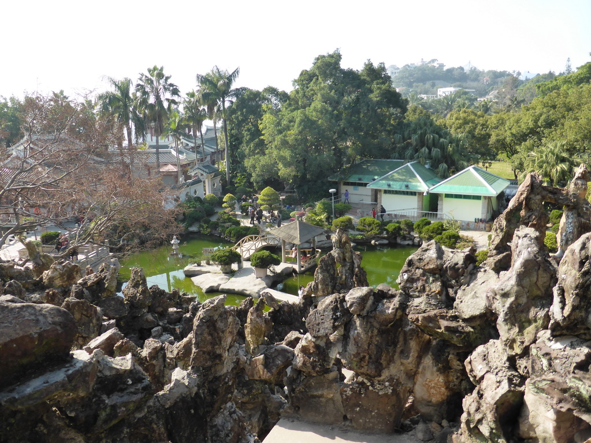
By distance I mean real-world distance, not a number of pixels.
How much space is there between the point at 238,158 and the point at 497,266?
35.3m

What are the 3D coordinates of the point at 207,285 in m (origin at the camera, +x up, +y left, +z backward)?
(-2.63, 3.66, -19.19)

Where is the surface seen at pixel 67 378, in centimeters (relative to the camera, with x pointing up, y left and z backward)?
(-143, 209, -423)

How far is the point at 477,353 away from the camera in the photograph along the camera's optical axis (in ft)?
19.4

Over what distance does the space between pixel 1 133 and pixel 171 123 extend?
21.1m

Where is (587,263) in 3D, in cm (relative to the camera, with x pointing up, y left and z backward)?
(-41, -285, -452)

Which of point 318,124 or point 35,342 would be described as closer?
point 35,342

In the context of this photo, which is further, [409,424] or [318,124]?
[318,124]

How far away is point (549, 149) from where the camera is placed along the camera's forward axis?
25.1 m

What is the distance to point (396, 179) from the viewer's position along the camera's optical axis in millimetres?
29342

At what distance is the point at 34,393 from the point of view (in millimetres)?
4016

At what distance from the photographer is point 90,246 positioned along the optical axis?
2093 centimetres

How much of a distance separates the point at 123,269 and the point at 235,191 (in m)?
16.1

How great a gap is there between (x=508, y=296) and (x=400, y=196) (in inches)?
945

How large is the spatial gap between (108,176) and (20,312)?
1409 centimetres

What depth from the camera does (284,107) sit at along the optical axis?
115 feet

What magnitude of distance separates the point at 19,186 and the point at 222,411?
9544 mm

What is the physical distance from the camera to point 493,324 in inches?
250

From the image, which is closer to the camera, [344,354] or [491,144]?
[344,354]

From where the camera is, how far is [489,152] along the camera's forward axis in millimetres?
37463

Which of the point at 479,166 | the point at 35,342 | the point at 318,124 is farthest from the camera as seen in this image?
the point at 479,166

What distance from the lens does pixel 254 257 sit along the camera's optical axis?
63.3 ft

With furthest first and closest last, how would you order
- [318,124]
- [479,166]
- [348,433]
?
1. [479,166]
2. [318,124]
3. [348,433]
